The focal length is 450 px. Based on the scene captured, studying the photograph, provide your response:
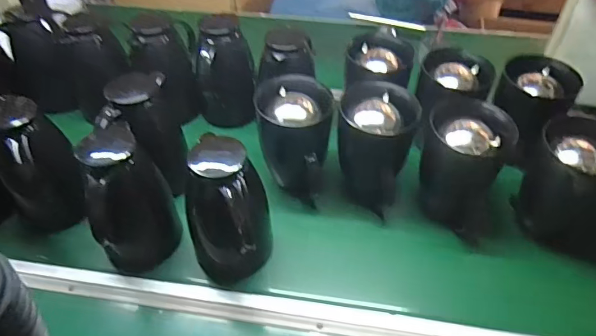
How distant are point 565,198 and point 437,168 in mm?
211

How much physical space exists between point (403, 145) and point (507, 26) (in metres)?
1.32

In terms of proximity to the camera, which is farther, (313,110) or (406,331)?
(313,110)

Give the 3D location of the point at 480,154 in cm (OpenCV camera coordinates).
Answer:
(28.1, -2.1, 69.6)

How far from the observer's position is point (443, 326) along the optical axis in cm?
67.8

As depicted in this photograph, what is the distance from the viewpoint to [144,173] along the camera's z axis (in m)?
0.67

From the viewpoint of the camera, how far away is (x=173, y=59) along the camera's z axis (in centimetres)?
91.1

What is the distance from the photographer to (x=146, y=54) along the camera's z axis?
86.9 cm

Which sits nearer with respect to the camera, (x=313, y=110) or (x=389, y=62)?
(x=313, y=110)

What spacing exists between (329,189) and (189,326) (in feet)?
1.09

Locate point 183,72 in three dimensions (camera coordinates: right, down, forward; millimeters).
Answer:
(-237, -197, 937)

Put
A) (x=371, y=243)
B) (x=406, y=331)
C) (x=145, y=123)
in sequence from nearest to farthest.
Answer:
(x=406, y=331)
(x=145, y=123)
(x=371, y=243)

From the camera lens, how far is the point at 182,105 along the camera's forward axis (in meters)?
0.96

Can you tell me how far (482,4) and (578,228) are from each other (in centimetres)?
123.4

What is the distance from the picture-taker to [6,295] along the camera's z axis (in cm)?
47.7

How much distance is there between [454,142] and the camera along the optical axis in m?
0.71

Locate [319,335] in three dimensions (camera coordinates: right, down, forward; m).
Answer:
(0.031, 0.244, 0.657)

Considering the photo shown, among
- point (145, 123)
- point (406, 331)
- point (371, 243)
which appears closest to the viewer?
point (406, 331)

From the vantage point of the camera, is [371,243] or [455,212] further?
[371,243]

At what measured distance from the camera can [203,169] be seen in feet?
1.94

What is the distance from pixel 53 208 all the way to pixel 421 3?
1.11 m

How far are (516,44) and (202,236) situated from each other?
3.979 feet

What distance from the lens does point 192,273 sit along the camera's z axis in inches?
30.82
